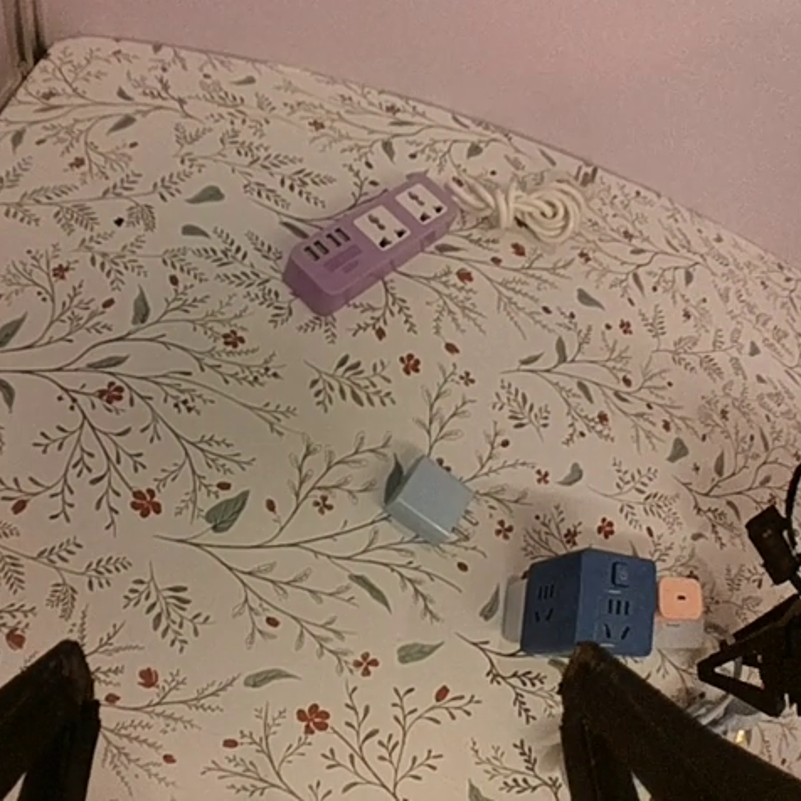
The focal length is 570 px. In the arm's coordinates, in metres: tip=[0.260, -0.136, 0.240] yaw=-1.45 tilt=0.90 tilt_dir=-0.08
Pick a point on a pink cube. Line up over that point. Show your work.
Pink cube: pixel (678, 610)
Going straight down, the gripper lands at: (226, 652)
Gap right in the image ≈ 0.273 m
Gap up in the image ≈ 0.011 m
Image right, in the arm's axes = (cos(yaw), sin(yaw)) = (cos(-1.45), sin(-1.45)) = (0.121, -0.993)
Image up, in the arm's axes = (-sin(yaw), cos(yaw)) = (0.993, 0.121)
Move = gap right × image right + gap up × image up = 0.273 × (0.121, -0.993) + 0.011 × (0.993, 0.121) = (0.044, -0.270) m
Goal = tip + move = (0.260, -0.136) + (0.044, -0.270) = (0.304, -0.406) m
Distance to move = √(0.044² + (-0.270)²) = 0.274 m
Lined up before moving (within 0.02 m)? 0.274 ≥ 0.02, so no
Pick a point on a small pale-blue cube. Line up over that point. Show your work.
Small pale-blue cube: pixel (429, 498)
Going straight down, the gripper lands at: (226, 652)
Gap right in the image ≈ 0.117 m
Gap up in the image ≈ 0.095 m
Image right, in the arm's axes = (cos(yaw), sin(yaw)) = (cos(-1.45), sin(-1.45)) = (0.121, -0.993)
Image up, in the arm's axes = (-sin(yaw), cos(yaw)) = (0.993, 0.121)
Move = gap right × image right + gap up × image up = 0.117 × (0.121, -0.993) + 0.095 × (0.993, 0.121) = (0.108, -0.105) m
Goal = tip + move = (0.260, -0.136) + (0.108, -0.105) = (0.368, -0.241) m
Distance to move = √(0.108² + (-0.105)²) = 0.151 m
Lined up before moving (within 0.02 m)? 0.151 ≥ 0.02, so no
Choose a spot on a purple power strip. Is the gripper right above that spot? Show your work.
Purple power strip: pixel (371, 246)
Going straight down, the gripper lands at: (226, 652)
Gap right in the image ≈ 0.082 m
Gap up in the image ≈ 0.279 m
Image right, in the arm's axes = (cos(yaw), sin(yaw)) = (cos(-1.45), sin(-1.45)) = (0.121, -0.993)
Image up, in the arm's axes = (-sin(yaw), cos(yaw)) = (0.993, 0.121)
Move = gap right × image right + gap up × image up = 0.082 × (0.121, -0.993) + 0.279 × (0.993, 0.121) = (0.287, -0.048) m
Goal = tip + move = (0.260, -0.136) + (0.287, -0.048) = (0.547, -0.184) m
Distance to move = √(0.287² + (-0.048)²) = 0.291 m
Lined up (within 0.02 m)? 0.291 ≥ 0.02, so no
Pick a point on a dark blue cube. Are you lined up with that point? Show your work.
Dark blue cube: pixel (589, 603)
Going straight down, the gripper lands at: (226, 652)
Gap right in the image ≈ 0.185 m
Gap up in the image ≈ 0.022 m
Image right, in the arm's axes = (cos(yaw), sin(yaw)) = (cos(-1.45), sin(-1.45)) = (0.121, -0.993)
Image up, in the arm's axes = (-sin(yaw), cos(yaw)) = (0.993, 0.121)
Move = gap right × image right + gap up × image up = 0.185 × (0.121, -0.993) + 0.022 × (0.993, 0.121) = (0.044, -0.181) m
Goal = tip + move = (0.260, -0.136) + (0.044, -0.181) = (0.304, -0.317) m
Distance to move = √(0.044² + (-0.181)²) = 0.186 m
Lined up (within 0.02 m)? 0.186 ≥ 0.02, so no
